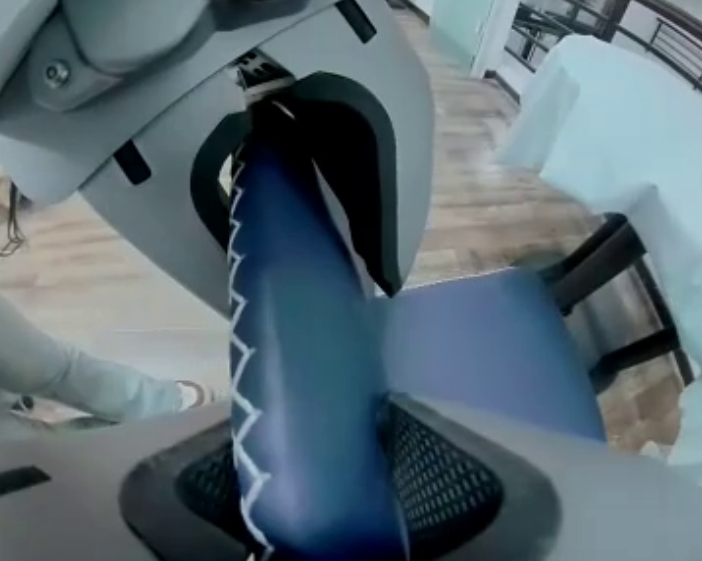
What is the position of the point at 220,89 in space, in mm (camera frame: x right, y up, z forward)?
(-39, 56, 73)

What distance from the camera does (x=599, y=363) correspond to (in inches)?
34.03

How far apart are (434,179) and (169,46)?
1309 mm

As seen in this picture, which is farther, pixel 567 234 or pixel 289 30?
pixel 567 234

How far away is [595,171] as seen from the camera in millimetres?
280

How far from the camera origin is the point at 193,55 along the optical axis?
0.063m

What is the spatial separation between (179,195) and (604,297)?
1.414 meters

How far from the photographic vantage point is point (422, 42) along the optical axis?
6.670 feet

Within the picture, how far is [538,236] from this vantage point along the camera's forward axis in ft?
3.677

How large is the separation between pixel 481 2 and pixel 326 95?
237.8 cm

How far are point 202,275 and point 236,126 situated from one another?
53 millimetres

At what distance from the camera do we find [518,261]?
1054 millimetres

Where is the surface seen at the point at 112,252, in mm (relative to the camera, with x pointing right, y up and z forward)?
(-1025, 99, 1061)

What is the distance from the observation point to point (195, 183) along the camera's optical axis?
86 mm

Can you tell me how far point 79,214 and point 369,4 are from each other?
1750mm

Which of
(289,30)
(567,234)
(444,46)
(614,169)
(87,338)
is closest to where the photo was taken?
(289,30)

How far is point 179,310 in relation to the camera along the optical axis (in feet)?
3.199

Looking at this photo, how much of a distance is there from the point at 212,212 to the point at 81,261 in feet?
4.840

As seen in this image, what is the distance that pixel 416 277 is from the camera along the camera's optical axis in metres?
1.012

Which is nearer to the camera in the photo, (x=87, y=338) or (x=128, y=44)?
(x=128, y=44)

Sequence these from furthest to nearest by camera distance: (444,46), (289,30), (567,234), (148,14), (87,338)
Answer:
(444,46) > (567,234) > (87,338) > (289,30) > (148,14)

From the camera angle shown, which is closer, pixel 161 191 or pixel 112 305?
pixel 161 191

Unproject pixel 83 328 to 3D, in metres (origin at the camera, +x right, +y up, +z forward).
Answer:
(-1.028, -0.214, 0.909)
